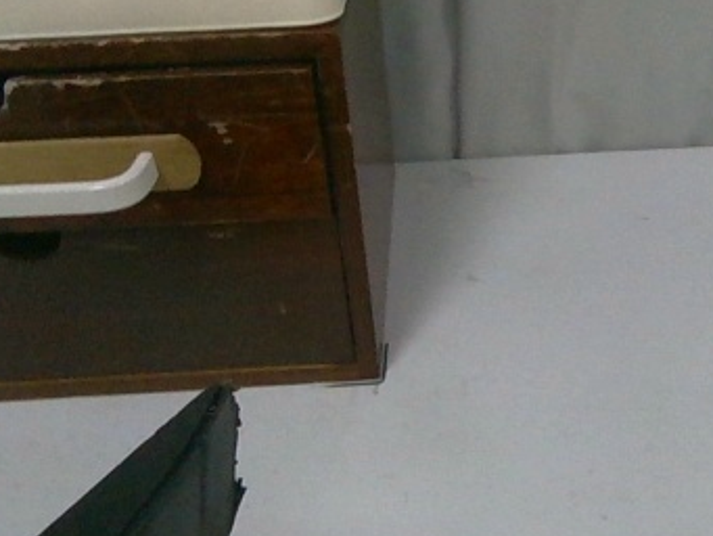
Question: Camera-to-surface at (511, 158) range, in inches? No need to be exact.
Answer: 27 in

Question: how far away is the surface at (695, 195) from the camera in this shot
Report lengths in inches. No need to be exact.
Answer: 24 in

Question: Is the surface at (415, 132) further back in the scene than the surface at (699, 520)? (yes/no)
Answer: yes

Question: How far is the surface at (195, 17) from where the picture was taken, in inches? No need to be exact.
Answer: 15 in

